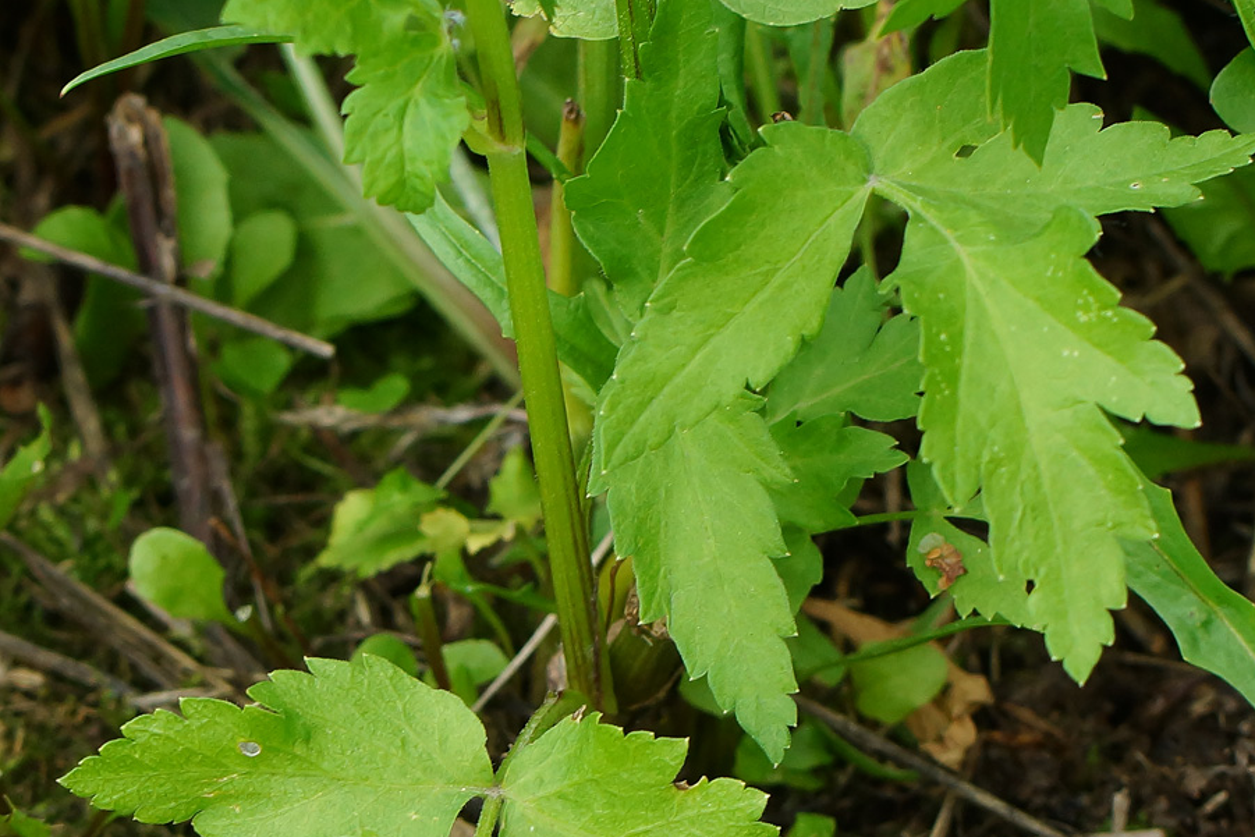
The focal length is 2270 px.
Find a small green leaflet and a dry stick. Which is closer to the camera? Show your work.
Small green leaflet: pixel (713, 417), depth ≈ 26.2 cm
Dry stick: pixel (165, 316), depth ≈ 36.2 cm
Depths: 26.2 < 36.2
Closer: small green leaflet
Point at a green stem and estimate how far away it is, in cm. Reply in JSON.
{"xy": [527, 294], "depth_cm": 26.4}
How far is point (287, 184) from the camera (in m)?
0.39
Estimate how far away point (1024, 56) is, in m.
0.24
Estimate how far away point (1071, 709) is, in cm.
34.4
